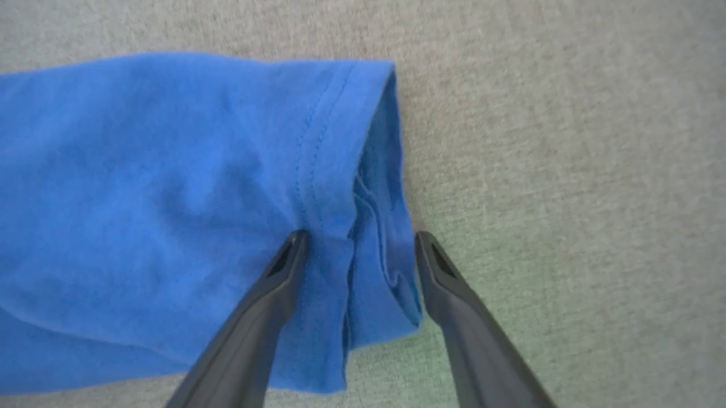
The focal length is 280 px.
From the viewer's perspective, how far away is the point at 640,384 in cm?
10.1

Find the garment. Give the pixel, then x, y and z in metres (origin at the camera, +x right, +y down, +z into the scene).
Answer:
(171,199), at (-0.067, -0.001, 0.098)

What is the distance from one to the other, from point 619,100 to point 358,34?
0.10m

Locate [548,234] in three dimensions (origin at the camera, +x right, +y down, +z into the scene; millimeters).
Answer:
(69, 12, 101)

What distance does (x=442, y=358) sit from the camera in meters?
0.10

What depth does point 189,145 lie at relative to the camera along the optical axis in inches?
3.97

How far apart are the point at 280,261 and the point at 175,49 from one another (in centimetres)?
9.9

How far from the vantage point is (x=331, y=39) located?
0.11 meters

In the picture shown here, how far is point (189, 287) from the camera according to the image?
9.5 cm

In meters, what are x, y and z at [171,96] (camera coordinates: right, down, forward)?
(-0.069, -0.038, 0.100)

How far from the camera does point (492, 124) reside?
10.4 centimetres

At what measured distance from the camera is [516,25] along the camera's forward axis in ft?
0.35

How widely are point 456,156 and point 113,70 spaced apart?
13.1 centimetres

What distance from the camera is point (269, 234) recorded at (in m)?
0.10

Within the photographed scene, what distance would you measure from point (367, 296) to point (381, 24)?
105 millimetres
